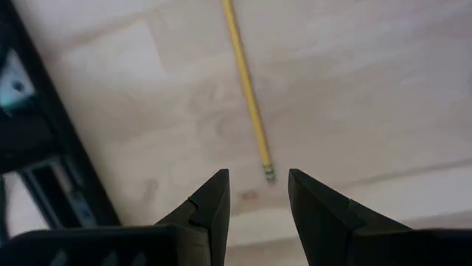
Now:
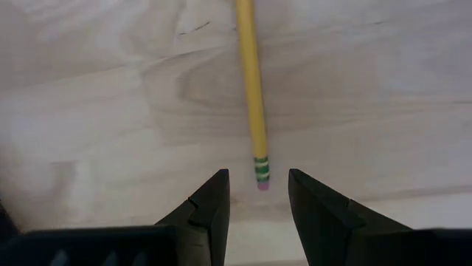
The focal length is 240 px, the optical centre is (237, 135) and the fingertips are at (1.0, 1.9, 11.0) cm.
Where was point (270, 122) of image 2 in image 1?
[271, 143]
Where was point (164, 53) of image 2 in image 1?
[208, 111]
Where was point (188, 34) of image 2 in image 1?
[220, 100]
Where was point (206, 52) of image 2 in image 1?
[230, 109]
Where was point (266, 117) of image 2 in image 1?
[267, 139]
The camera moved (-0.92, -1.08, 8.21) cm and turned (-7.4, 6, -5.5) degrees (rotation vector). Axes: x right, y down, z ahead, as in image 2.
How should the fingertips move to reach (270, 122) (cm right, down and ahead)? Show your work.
Same point in image 1: (271, 143)
Lens distortion: small
Corrected for the turn = (271, 143) rotated by (7.4, -6, 5.5) degrees = (246, 114)
Parallax in x = 246 - 270 = -24 px
Pixels from centre = 246 - 237 = 9 px
Depth = (focal length * move right - pixels from centre * move ahead) / parallax = (240 * (-0.92) - 9 * 8.21) / (-24) = (-220.8 - 73.89) / (-24) = -294.69 / (-24) = 12.3 cm
Right of the camera = (x - centre x) * depth / focal length = (270 - 237) * 12.3 / 240 = 1.7 cm
Down from the camera = (y - centre y) * depth / focal length = (122 - 135) * 12.3 / 240 = -0.7 cm
Offset = (right, down, depth) - fingertips = (1.7, -0.7, 12.3) - (1.0, 1.9, 11.0) = (0.7, -2.6, 1.3) cm
If I closed now, would that point be between the fingertips? no
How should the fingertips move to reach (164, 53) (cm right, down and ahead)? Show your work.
Same point in image 1: (208, 111)
Lens distortion: small
Corrected for the turn = (208, 111) rotated by (7.4, -6, 5.5) degrees = (185, 74)
Parallax in x = 185 - 164 = 21 px
Pixels from centre = 185 - 237 = -52 px
Depth = (focal length * move right - pixels from centre * move ahead) / parallax = (240 * (-0.92) - (-52) * 8.21) / 21 = (-220.8 - (-426.92)) / 21 = 206.12 / 21 = 9.8 cm
Right of the camera = (x - centre x) * depth / focal length = (164 - 237) * 9.8 / 240 = -3.0 cm
Down from the camera = (y - centre y) * depth / focal length = (53 - 135) * 9.8 / 240 = -3.3 cm
Offset = (right, down, depth) - fingertips = (-3.0, -3.3, 9.8) - (1.0, 1.9, 11.0) = (-4.0, -5.2, -1.2) cm
If I closed now, would that point be between the fingertips? no
